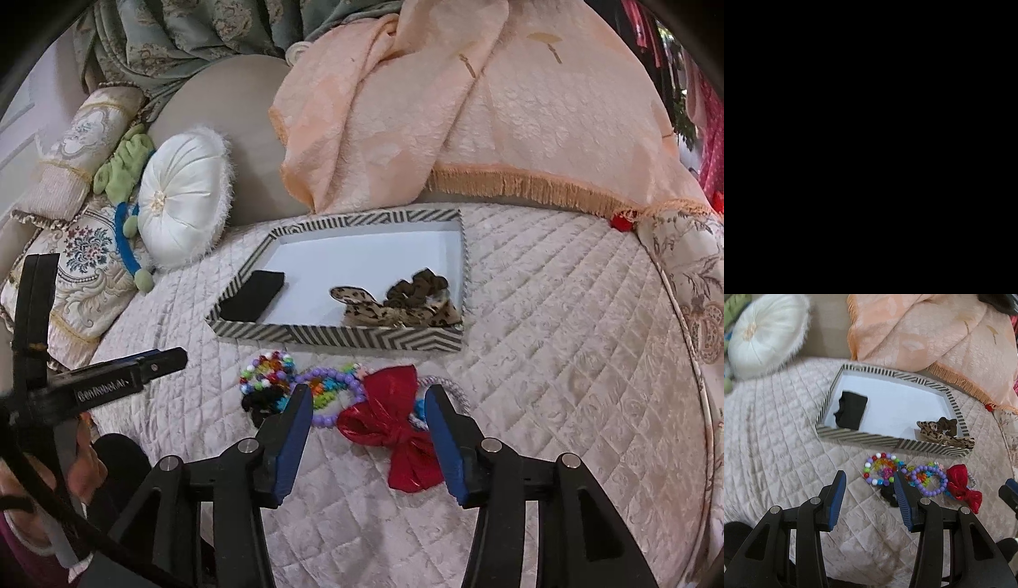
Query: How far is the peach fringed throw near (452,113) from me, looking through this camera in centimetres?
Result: 32.9 centimeters
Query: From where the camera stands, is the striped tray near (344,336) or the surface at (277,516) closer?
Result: the surface at (277,516)
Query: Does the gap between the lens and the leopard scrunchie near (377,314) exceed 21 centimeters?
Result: yes
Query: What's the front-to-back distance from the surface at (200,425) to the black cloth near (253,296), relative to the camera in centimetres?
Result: 8.6 centimeters
